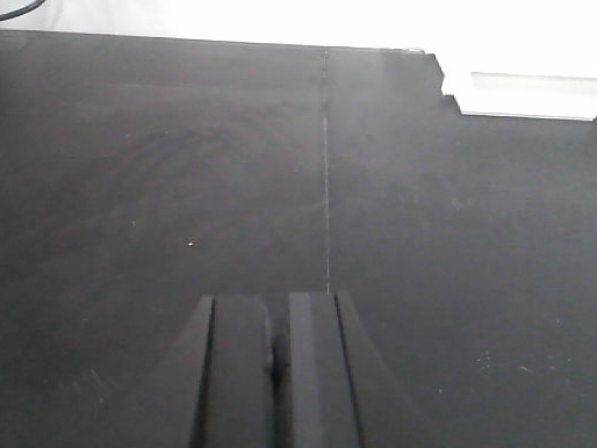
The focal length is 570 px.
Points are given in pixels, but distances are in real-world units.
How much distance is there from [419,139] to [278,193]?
0.16 meters

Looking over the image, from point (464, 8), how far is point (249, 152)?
0.38 metres

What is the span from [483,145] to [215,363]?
0.48 m

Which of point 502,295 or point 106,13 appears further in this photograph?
point 106,13

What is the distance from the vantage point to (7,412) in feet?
0.90

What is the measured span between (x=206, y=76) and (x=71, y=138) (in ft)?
0.63

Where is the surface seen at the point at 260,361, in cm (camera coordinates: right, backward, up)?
(-0.6, -9.3, -2.2)

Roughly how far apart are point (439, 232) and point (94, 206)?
0.820ft

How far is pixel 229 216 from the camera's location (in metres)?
0.41

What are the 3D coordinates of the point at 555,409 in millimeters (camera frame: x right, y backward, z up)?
(125, -294, -90)

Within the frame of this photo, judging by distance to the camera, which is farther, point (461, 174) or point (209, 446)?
point (461, 174)

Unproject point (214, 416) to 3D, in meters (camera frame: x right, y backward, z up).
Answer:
(-0.012, -0.083, -0.027)

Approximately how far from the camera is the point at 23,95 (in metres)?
0.58

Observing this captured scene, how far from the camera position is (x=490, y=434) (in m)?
0.28

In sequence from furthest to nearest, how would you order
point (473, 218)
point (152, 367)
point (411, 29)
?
point (411, 29), point (473, 218), point (152, 367)

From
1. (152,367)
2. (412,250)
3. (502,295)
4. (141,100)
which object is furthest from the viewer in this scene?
(141,100)

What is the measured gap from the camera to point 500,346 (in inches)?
12.81

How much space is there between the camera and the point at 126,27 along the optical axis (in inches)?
29.47

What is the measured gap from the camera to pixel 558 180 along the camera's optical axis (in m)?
0.48

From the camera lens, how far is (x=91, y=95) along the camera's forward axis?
58.4 cm

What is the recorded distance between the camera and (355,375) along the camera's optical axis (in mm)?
89

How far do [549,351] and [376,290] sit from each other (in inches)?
3.85

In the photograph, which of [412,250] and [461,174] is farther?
[461,174]
